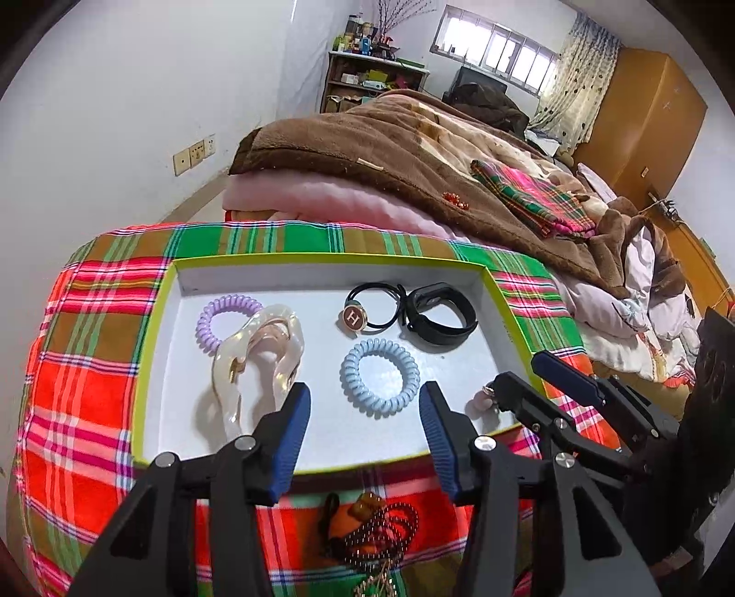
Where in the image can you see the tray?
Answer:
(x=152, y=331)
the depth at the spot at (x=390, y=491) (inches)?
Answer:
6.0 inches
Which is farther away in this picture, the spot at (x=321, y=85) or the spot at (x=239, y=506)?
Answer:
the spot at (x=321, y=85)
